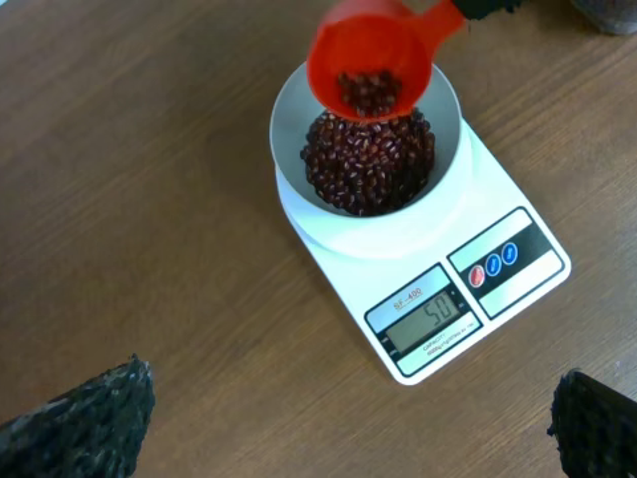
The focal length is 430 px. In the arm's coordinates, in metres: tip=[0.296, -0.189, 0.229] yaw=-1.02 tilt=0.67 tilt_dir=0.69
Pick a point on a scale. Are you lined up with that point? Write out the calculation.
Scale: at (506, 271)
Spot straight below the gripper: (393, 350)
Offset right in the picture ~ 0.082 m
Offset up in the picture ~ 0.055 m
Picture right, in the arm's axes = (cos(yaw), sin(yaw)) = (cos(-1.02), sin(-1.02)) = (0.523, -0.852)
Picture up, in the arm's axes = (-sin(yaw), cos(yaw)) = (0.852, 0.523)
Move = offset right * picture right + offset up * picture up = 0.082 * (0.523, -0.852) + 0.055 * (0.852, 0.523) = (0.090, -0.041) m
New position = tip + move = (0.296, -0.189) + (0.090, -0.041) = (0.386, -0.230) m
Length of the move = sqrt(0.090**2 + (-0.041)**2) = 0.099 m
Lined up (within 0.02 m)? 0.099 >= 0.02, so no
